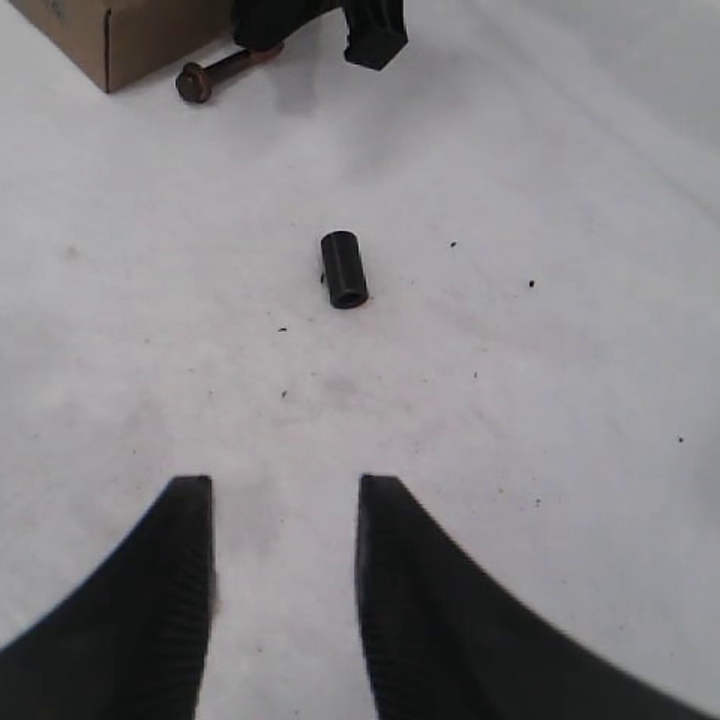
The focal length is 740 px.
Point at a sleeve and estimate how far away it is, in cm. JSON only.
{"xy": [345, 269], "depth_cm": 33.9}
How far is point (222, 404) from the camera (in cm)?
31.2
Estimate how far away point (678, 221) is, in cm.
41.9
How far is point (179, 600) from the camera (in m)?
0.086
